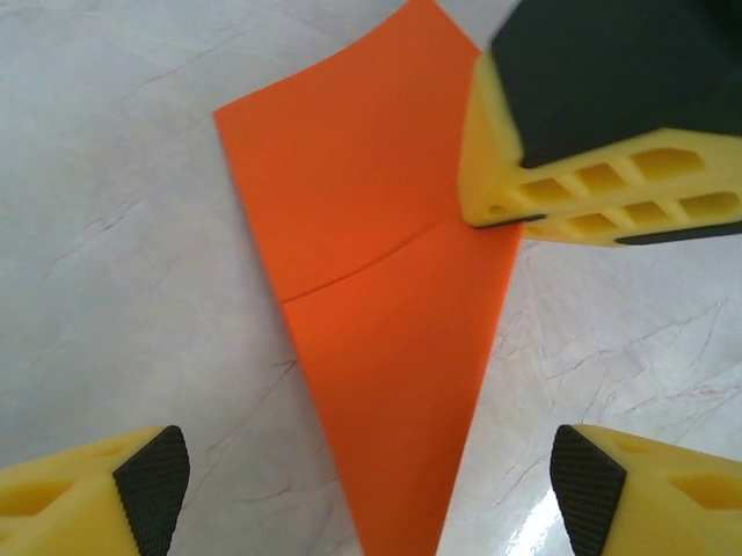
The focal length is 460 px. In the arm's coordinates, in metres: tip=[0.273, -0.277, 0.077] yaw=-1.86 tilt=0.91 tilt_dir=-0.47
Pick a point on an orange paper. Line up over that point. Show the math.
Orange paper: pixel (343, 150)
Spot straight below the gripper: (326, 464)
Offset right in the picture ≈ 0.002 m
Offset up in the picture ≈ 0.117 m
Picture right, in the arm's axes = (cos(yaw), sin(yaw)) = (cos(-1.86), sin(-1.86)) = (-0.285, -0.958)
Picture up, in the arm's axes = (-sin(yaw), cos(yaw)) = (0.958, -0.285)
Move = offset right × picture right + offset up × picture up = 0.002 × (-0.285, -0.958) + 0.117 × (0.958, -0.285) = (0.112, -0.035) m
Goal = tip + move = (0.273, -0.277) + (0.112, -0.035) = (0.385, -0.312) m
Distance to move = √(0.112² + (-0.035)²) = 0.117 m
Lined up already (within 0.02 m)? 0.117 ≥ 0.02, so no
